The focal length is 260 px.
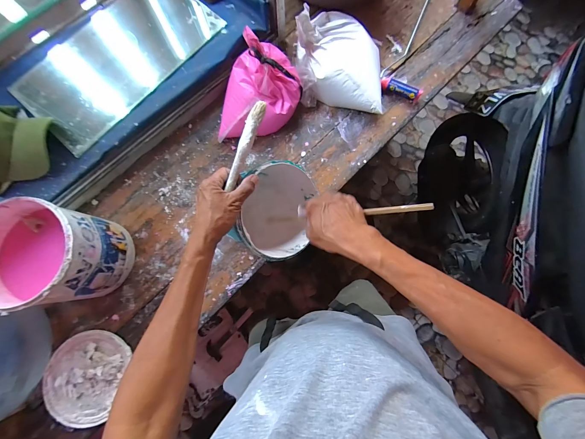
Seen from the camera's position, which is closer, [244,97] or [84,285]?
[84,285]

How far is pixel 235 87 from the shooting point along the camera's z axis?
636 mm

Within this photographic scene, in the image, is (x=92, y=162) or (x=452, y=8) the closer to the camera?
(x=92, y=162)

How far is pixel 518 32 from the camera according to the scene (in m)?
1.626

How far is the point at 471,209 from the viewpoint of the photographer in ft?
3.749

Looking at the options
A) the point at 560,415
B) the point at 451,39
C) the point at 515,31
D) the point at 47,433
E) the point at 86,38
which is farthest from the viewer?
the point at 515,31

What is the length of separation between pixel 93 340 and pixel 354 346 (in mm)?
588

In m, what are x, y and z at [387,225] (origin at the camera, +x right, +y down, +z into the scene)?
(0.493, 0.030, 1.362)

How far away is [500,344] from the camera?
0.836 ft

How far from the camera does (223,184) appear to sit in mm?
408

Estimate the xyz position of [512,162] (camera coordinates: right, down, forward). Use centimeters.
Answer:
(58.6, -15.2, 69.8)

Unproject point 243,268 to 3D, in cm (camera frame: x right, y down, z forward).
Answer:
(-11.4, 11.4, 60.8)

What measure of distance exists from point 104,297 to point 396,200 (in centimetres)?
132.5

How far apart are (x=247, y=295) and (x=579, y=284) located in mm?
1168

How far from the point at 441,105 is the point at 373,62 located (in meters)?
1.112

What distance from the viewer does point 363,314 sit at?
455 millimetres

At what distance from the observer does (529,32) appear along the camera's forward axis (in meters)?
1.638

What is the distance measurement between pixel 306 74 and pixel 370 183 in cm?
89.4

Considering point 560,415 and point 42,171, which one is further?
point 42,171

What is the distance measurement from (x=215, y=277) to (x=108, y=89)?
0.895 metres

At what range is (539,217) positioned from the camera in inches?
25.92

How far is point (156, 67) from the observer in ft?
3.404

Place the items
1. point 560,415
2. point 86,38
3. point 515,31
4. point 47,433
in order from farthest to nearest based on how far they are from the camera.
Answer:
point 515,31 > point 86,38 > point 47,433 > point 560,415
